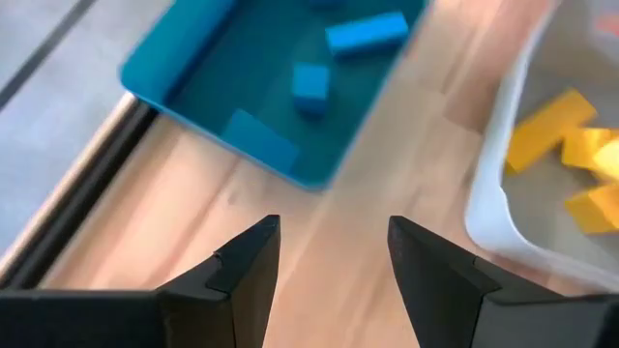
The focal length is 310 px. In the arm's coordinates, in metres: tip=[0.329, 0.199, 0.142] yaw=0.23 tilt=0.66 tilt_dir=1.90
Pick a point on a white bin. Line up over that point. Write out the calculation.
White bin: pixel (578, 64)
Going straight down, the gripper lands at: (339, 258)
Error right in the picture ≈ 0.208 m
Error up in the picture ≈ 0.158 m
Picture right, in the arm's axes = (cos(yaw), sin(yaw)) = (cos(0.23), sin(0.23)) = (0.974, 0.228)
Picture up, in the arm's axes = (-sin(yaw), cos(yaw)) = (-0.228, 0.974)
Move = error right · picture right + error up · picture up = 0.208 · (0.974, 0.228) + 0.158 · (-0.228, 0.974) = (0.167, 0.201) m
Target = tip + move = (0.329, 0.199) + (0.167, 0.201) = (0.496, 0.400) m
Length of the move = √(0.167² + 0.201²) = 0.261 m
Lined up before moving (within 0.02 m)? 0.261 ≥ 0.02, so no
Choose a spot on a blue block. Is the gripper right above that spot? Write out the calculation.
Blue block: pixel (377, 33)
Going straight down, the gripper lands at: (339, 258)
Error right in the picture ≈ 0.041 m
Error up in the picture ≈ 0.201 m
Picture right, in the arm's axes = (cos(yaw), sin(yaw)) = (cos(0.23), sin(0.23)) = (0.974, 0.228)
Picture up, in the arm's axes = (-sin(yaw), cos(yaw)) = (-0.228, 0.974)
Move = error right · picture right + error up · picture up = 0.041 · (0.974, 0.228) + 0.201 · (-0.228, 0.974) = (-0.006, 0.205) m
Target = tip + move = (0.329, 0.199) + (-0.006, 0.205) = (0.323, 0.404) m
Length of the move = √((-0.006)² + 0.205²) = 0.205 m
Lined up (within 0.02 m)? 0.205 ≥ 0.02, so no
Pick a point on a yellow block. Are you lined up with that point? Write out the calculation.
Yellow block: pixel (540, 131)
Going straight down, the gripper lands at: (339, 258)
Error right in the picture ≈ 0.167 m
Error up in the picture ≈ 0.098 m
Picture right, in the arm's axes = (cos(yaw), sin(yaw)) = (cos(0.23), sin(0.23)) = (0.974, 0.228)
Picture up, in the arm's axes = (-sin(yaw), cos(yaw)) = (-0.228, 0.974)
Move = error right · picture right + error up · picture up = 0.167 · (0.974, 0.228) + 0.098 · (-0.228, 0.974) = (0.140, 0.134) m
Target = tip + move = (0.329, 0.199) + (0.140, 0.134) = (0.469, 0.333) m
Length of the move = √(0.140² + 0.134²) = 0.194 m
Lined up (within 0.02 m)? 0.194 ≥ 0.02, so no
